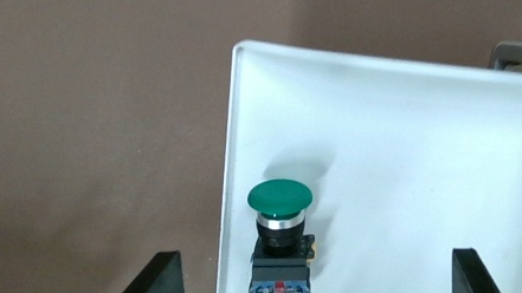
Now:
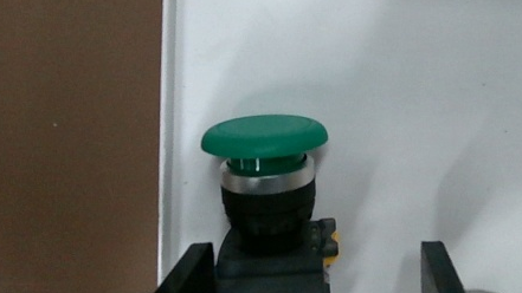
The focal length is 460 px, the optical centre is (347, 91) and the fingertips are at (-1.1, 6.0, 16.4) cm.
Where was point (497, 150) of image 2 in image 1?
[409, 200]
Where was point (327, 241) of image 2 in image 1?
[309, 250]
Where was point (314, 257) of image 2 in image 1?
[302, 258]
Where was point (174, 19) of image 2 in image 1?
[232, 124]
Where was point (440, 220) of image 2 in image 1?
[373, 238]
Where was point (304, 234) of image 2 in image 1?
[298, 245]
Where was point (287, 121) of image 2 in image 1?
[292, 190]
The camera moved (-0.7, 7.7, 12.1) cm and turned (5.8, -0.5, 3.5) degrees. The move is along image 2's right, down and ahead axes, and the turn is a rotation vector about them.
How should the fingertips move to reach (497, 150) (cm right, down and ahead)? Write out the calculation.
Match in image 1: (409, 200)
Lens distortion: small
With the camera's turn undone = (409, 200) rotated by (-5.8, 0.5, -3.5) degrees = (423, 246)
Shift in y = 246 - 150 = 96 px
Pixels from centre = 246 - 91 = 155 px
Depth = (focal length · move down - pixels from centre · move ahead) / shift = (460 · 7.7 - 155 · 12.1) / 96 = (3542 - 1875.5) / 96 = 1666.5 / 96 = 17.4 cm
Right of the camera = (x - centre x) · depth / focal length = (497 - 347) · 17.4 / 460 = 5.7 cm
Down from the camera = (y - centre y) · depth / focal length = (150 - 91) · 17.4 / 460 = 2.2 cm
From the fingertips = (right, down, depth) - fingertips = (5.7, 2.2, 17.4) - (-1.1, 6.0, 16.4) = (6.8, -3.8, 1.0) cm
Would the fingertips close on that exact spot? no
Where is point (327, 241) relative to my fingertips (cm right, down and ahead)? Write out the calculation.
Match in image 1: (309, 250)
Lens distortion: small
With the camera's turn undone = (309, 250) rotated by (-5.8, 0.5, -3.5) degrees = (323, 306)
Shift in y = 306 - 241 = 65 px
Pixels from centre = 306 - 91 = 215 px
Depth = (focal length · move down - pixels from centre · move ahead) / shift = (460 · 7.7 - 215 · 12.1) / 65 = (3542 - 2601.5) / 65 = 940.5 / 65 = 14.5 cm
Right of the camera = (x - centre x) · depth / focal length = (327 - 347) · 14.5 / 460 = -0.6 cm
Down from the camera = (y - centre y) · depth / focal length = (241 - 91) · 14.5 / 460 = 4.7 cm
From the fingertips = (right, down, depth) - fingertips = (-0.6, 4.7, 14.5) - (-1.1, 6.0, 16.4) = (0.5, -1.3, -1.9) cm
Would the fingertips close on that exact spot? maybe
